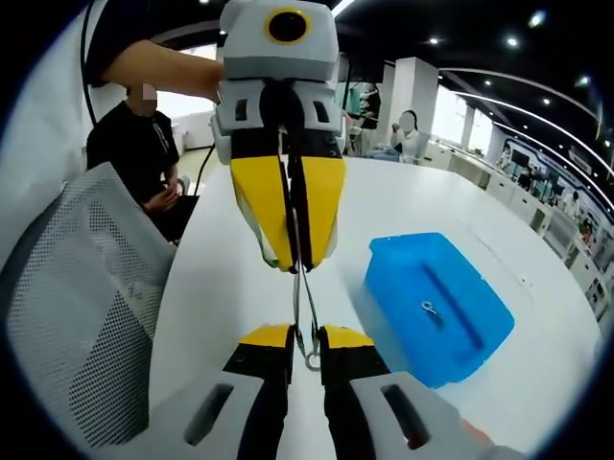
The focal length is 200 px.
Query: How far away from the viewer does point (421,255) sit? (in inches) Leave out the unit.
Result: 9.6
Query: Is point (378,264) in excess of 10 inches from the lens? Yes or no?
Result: No
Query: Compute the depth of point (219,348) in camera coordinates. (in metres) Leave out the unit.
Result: 0.146
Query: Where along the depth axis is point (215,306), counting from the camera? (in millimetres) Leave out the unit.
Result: 182
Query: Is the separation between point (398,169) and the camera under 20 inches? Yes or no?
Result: No
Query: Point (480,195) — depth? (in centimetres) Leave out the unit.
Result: 63.4
